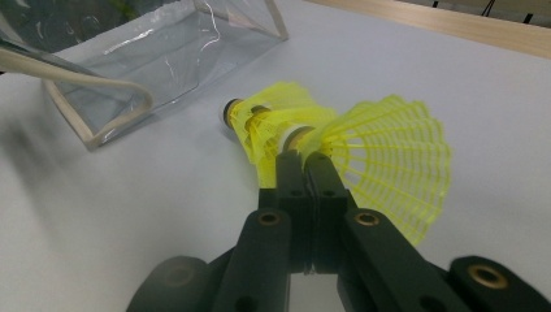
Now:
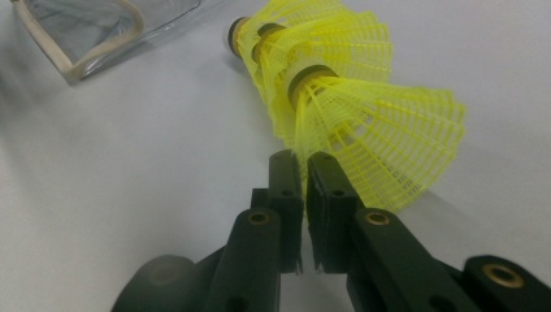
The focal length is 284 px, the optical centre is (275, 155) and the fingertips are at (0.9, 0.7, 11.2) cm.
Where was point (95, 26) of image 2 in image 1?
[112, 100]
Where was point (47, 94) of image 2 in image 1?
[70, 158]
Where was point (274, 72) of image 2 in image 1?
[263, 139]
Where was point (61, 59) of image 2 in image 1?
[83, 130]
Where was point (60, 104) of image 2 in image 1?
[80, 167]
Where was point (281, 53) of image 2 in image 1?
[270, 126]
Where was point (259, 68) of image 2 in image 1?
[249, 135]
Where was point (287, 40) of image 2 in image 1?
[276, 118]
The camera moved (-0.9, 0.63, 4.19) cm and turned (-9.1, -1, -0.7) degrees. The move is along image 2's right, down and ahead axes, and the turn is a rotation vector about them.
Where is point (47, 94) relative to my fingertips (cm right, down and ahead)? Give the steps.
In image 1: (70, 158)
Lens distortion: small
With the camera's turn undone = (70, 158) rotated by (9.1, 1, 0.7) degrees = (75, 110)
Parallax in x = 75 - 47 = 28 px
Pixels from centre = 75 - 275 = -200 px
Depth = (focal length × move right - pixels from centre × move ahead) / parallax = (284 × (-0.9) - (-200) × 4.19) / 28 = (-255.6 - (-838)) / 28 = 582.4 / 28 = 20.8 cm
Right of the camera ≈ -16.9 cm
Down from the camera ≈ -4.6 cm
Offset = (right, down, depth) - fingertips = (-16.9, -4.6, 20.8) - (0.9, 0.7, 11.2) = (-17.8, -5.3, 9.6) cm
Would closing now pinch that exact spot? no
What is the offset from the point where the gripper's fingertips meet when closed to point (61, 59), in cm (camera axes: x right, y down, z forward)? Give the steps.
In image 1: (83, 130)
Lens distortion: small
With the camera's turn undone = (83, 130) rotated by (9.1, 1, 0.7) degrees = (86, 82)
Parallax in x = 86 - 61 = 25 px
Pixels from centre = 86 - 275 = -189 px
Depth = (focal length × move right - pixels from centre × move ahead) / parallax = (284 × (-0.9) - (-189) × 4.19) / 25 = (-255.6 - (-791.91)) / 25 = 536.31 / 25 = 21.5 cm
Right of the camera ≈ -16.4 cm
Down from the camera ≈ -7.4 cm
Offset = (right, down, depth) - fingertips = (-16.4, -7.4, 21.5) - (0.9, 0.7, 11.2) = (-17.3, -8.1, 10.3) cm
Would closing now pinch that exact spot? no
